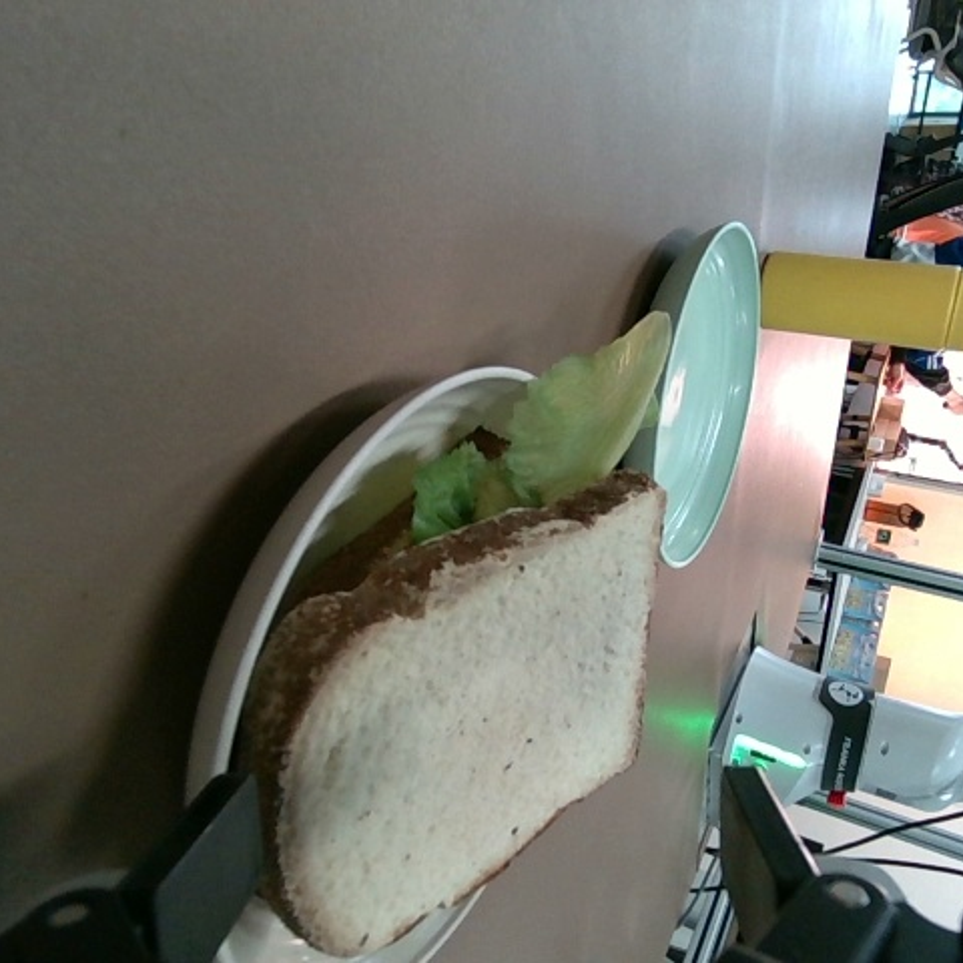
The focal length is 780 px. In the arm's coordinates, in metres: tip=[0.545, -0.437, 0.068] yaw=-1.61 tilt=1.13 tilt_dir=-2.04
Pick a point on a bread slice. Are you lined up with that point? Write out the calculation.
Bread slice: at (432, 707)
Going straight down, the gripper lands at: (372, 734)
Error right in the image ≈ 0.017 m
Error up in the image ≈ -0.004 m
Image right, in the arm's axes = (cos(yaw), sin(yaw)) = (cos(-1.61), sin(-1.61)) = (-0.039, -0.999)
Image up, in the arm's axes = (-sin(yaw), cos(yaw)) = (0.999, -0.039)
Move = error right × image right + error up × image up = 0.017 × (-0.039, -0.999) + (-0.004) × (0.999, -0.039) = (-0.005, -0.017) m
New position = tip + move = (0.545, -0.437) + (-0.005, -0.017) = (0.540, -0.454) m
Distance to move = √((-0.005)² + (-0.017)²) = 0.018 m
Lined up (within 0.02 m)? 0.018 < 0.02, so yes
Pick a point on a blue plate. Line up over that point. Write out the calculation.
Blue plate: at (673, 446)
Going straight down, the gripper lands at: (372, 734)
Error right in the image ≈ 0.329 m
Error up in the image ≈ -0.067 m, after correcting for the viewing angle (in raw pixels, the point is above the landing spot)
Image right, in the arm's axes = (cos(yaw), sin(yaw)) = (cos(-1.61), sin(-1.61)) = (-0.039, -0.999)
Image up, in the arm's axes = (-sin(yaw), cos(yaw)) = (0.999, -0.039)
Move = error right × image right + error up × image up = 0.329 × (-0.039, -0.999) + (-0.067) × (0.999, -0.039) = (-0.080, -0.326) m
New position = tip + move = (0.545, -0.437) + (-0.080, -0.326) = (0.465, -0.763) m
Distance to move = √((-0.080)² + (-0.326)²) = 0.336 m
Lined up before moving (within 0.02 m)? 0.336 ≥ 0.02, so no
